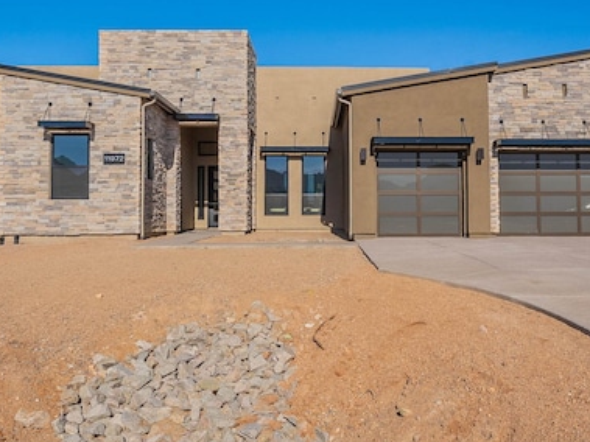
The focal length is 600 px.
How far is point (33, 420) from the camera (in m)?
5.070
